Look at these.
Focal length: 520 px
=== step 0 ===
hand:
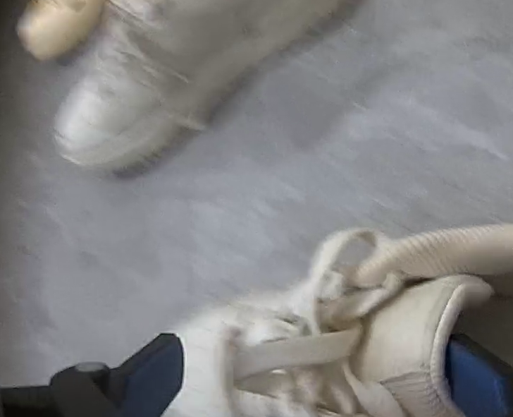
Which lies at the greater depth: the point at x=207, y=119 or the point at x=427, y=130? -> point at x=207, y=119
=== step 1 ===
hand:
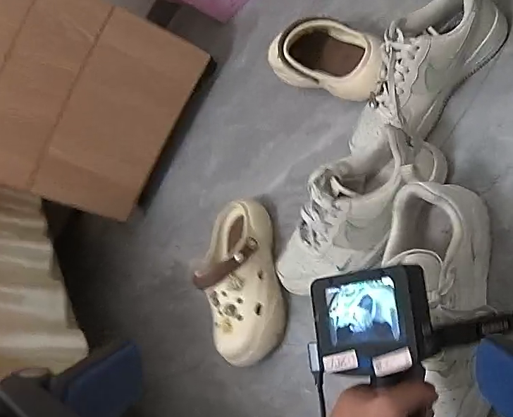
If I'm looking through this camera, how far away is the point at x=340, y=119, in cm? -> 78.3
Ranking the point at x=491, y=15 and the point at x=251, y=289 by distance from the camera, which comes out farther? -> point at x=251, y=289
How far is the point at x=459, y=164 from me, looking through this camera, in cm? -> 60.1
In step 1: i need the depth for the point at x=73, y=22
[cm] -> 87.2
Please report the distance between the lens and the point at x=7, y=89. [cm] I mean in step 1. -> 86.8
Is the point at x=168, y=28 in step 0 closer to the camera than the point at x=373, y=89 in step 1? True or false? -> true
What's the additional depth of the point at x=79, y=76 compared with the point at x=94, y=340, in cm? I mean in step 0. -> 17.3
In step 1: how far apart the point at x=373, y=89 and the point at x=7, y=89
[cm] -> 64.6
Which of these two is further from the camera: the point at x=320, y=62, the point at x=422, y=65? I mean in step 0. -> point at x=320, y=62
